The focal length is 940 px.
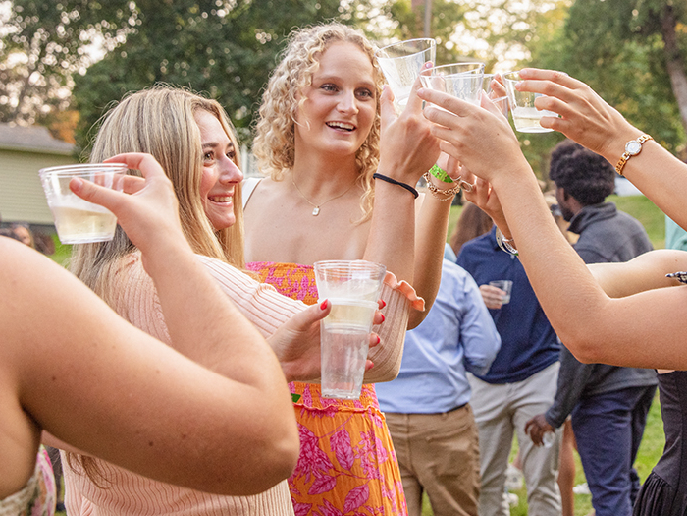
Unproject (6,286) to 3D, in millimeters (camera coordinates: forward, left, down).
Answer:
(1321, 438, 34)

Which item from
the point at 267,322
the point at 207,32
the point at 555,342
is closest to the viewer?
the point at 267,322

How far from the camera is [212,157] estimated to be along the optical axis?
2.97 meters

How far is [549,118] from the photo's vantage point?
7.52 feet

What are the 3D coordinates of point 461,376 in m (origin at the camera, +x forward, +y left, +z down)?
(5.32, -0.67, 0.67)

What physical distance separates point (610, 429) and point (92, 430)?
4.61 metres

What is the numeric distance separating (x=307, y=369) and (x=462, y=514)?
306 centimetres

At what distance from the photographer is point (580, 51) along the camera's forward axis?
28.0m

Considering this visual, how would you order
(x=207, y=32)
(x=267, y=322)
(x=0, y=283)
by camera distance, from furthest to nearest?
1. (x=207, y=32)
2. (x=267, y=322)
3. (x=0, y=283)

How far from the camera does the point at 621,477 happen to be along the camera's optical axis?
539 centimetres

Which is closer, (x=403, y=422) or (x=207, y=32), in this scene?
(x=403, y=422)

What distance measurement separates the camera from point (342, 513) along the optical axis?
9.57 feet

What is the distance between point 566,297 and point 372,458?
1.20 meters

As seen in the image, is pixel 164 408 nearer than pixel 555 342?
Yes

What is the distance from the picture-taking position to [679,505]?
113 inches

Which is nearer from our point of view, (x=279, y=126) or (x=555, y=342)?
(x=279, y=126)

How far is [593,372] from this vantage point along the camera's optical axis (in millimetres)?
5434

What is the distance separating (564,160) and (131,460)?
479 centimetres

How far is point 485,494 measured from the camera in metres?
6.06

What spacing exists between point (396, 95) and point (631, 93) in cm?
2778

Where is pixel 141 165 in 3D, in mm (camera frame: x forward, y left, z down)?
(1753, 358, -168)

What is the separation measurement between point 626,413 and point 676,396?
2623mm

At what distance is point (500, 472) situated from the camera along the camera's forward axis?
20.0 feet
